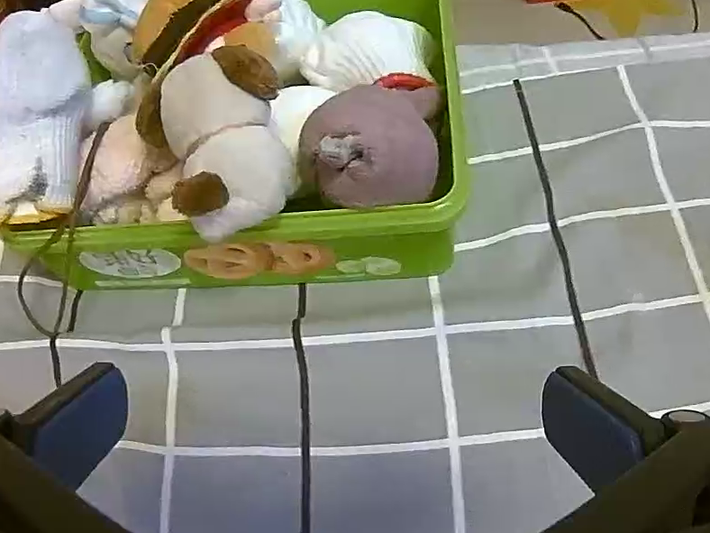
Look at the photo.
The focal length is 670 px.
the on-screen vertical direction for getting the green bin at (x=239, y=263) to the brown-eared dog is up
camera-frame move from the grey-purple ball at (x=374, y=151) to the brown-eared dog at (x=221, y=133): 6.5 centimeters left, 0.8 centimeters up and 0.4 centimeters forward
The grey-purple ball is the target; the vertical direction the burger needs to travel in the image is down.
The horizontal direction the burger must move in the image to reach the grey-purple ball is right.
